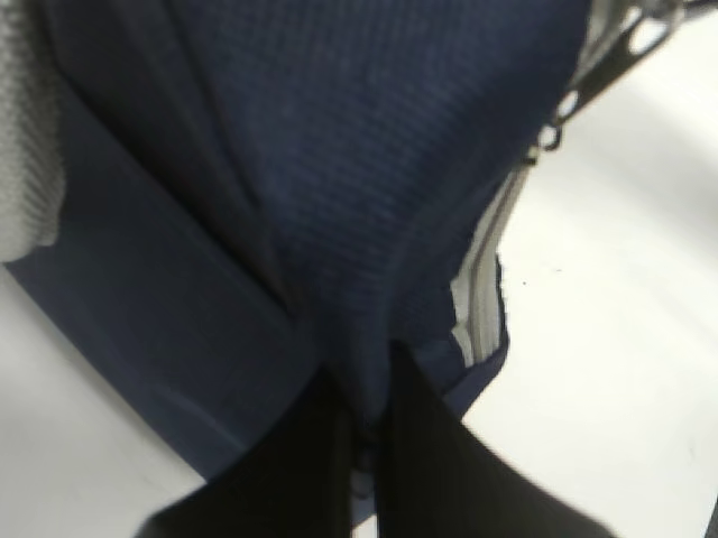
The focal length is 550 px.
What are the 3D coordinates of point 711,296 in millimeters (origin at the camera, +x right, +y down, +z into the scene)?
(229, 30, 361)

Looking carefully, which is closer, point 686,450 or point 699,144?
point 686,450

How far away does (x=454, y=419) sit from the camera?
0.282 feet

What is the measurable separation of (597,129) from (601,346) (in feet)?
0.557

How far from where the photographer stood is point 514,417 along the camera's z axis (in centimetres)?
28.5

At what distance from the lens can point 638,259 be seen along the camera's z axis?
1.175 ft

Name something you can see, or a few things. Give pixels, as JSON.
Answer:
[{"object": "zipper", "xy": [484, 303]}]

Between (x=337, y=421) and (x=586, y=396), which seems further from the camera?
(x=586, y=396)

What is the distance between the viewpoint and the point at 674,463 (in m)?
0.298

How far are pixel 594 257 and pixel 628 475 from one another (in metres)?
0.128

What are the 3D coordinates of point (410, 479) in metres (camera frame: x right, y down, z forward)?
(0.006, 0.028, 0.069)

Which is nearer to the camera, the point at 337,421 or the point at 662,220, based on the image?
the point at 337,421

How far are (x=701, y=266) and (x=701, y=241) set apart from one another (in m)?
0.021

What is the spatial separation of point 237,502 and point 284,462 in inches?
0.45

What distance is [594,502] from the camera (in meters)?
0.275

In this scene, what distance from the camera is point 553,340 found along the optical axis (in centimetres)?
31.3

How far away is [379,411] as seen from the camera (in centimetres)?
10.0

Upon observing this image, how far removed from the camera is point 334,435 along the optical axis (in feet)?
0.262
